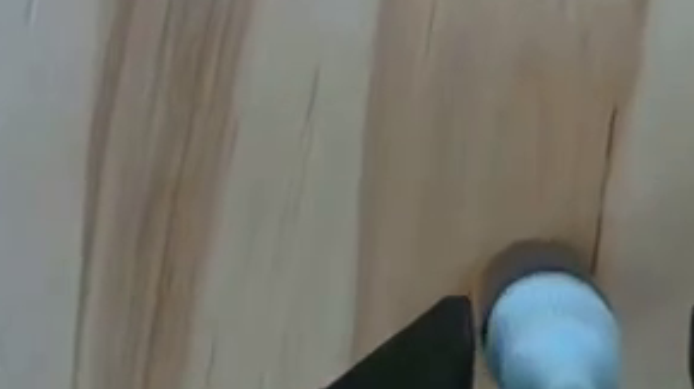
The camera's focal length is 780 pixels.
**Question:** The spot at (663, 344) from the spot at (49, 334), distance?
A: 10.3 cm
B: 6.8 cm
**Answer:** A

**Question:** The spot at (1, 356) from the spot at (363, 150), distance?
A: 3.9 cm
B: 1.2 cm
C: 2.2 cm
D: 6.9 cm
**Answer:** D

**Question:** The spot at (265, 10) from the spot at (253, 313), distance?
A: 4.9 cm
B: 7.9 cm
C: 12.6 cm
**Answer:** A

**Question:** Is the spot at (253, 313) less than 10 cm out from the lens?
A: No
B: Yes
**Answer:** A

